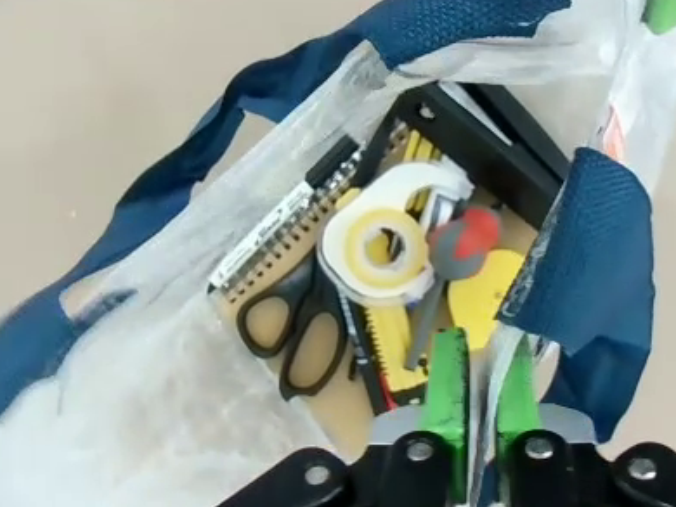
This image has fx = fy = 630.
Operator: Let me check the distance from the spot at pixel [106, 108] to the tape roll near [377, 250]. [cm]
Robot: 21.9
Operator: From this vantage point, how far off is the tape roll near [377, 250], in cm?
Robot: 34.6
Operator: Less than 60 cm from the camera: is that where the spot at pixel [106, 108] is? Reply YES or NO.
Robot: YES
